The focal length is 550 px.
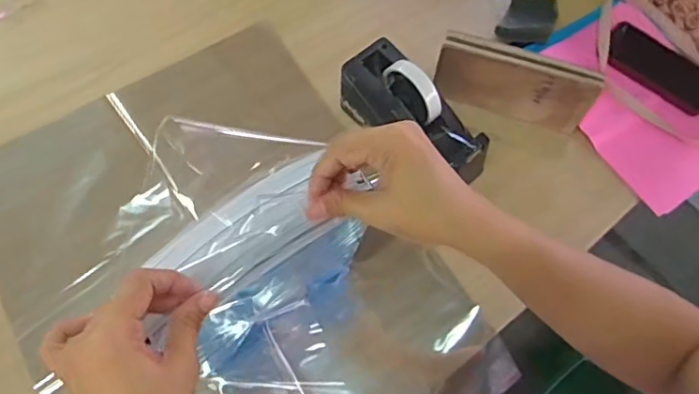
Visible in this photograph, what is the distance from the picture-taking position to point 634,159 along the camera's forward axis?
0.779m

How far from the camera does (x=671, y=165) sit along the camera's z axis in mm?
758

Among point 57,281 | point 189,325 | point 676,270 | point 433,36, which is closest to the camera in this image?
point 189,325

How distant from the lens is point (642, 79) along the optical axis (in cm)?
81.3

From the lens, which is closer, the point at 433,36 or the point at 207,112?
the point at 433,36

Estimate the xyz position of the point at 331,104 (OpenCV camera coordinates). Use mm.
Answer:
(-26, -132, 782)

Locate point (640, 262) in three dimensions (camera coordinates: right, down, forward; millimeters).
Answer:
(721, 161, 1352)

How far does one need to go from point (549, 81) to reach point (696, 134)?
26.1cm

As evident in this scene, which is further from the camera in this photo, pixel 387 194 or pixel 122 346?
pixel 387 194

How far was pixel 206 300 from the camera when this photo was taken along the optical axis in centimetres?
35.0

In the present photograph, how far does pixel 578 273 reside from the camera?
381 millimetres

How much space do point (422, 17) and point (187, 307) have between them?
0.653 metres

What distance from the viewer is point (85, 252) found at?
67.5 centimetres

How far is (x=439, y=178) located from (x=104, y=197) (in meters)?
0.534

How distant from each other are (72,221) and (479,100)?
0.553 m

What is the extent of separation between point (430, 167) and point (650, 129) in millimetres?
584

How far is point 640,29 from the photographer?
0.853 meters

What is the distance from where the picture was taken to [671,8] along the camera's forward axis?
32.70 inches

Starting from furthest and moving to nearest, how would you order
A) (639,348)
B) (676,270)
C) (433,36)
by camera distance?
(676,270) > (433,36) > (639,348)

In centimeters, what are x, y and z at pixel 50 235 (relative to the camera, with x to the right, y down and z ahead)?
(-36.2, 4.7, 66.1)

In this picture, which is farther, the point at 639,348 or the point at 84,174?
the point at 84,174

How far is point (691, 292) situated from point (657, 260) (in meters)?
0.112

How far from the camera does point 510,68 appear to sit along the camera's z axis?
2.250ft
